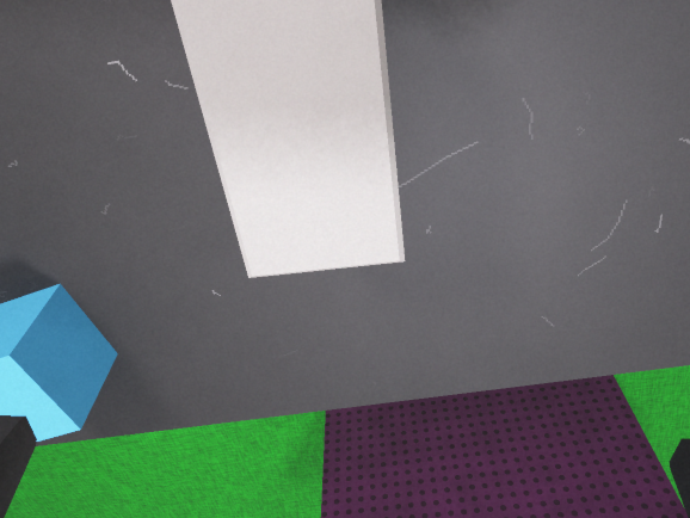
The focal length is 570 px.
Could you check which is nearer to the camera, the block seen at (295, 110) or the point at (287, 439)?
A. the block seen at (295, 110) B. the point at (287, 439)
A.
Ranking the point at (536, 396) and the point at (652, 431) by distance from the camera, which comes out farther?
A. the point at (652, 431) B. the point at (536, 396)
A.
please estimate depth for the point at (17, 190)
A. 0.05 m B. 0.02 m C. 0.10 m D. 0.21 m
D.
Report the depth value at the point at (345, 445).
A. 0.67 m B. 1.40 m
B.
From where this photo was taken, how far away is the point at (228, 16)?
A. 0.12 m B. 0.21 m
A.
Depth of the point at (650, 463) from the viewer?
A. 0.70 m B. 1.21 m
B.
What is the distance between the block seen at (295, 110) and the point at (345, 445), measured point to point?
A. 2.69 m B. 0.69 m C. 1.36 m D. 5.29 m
C.
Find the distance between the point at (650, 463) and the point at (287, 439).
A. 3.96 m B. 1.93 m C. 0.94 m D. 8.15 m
C.
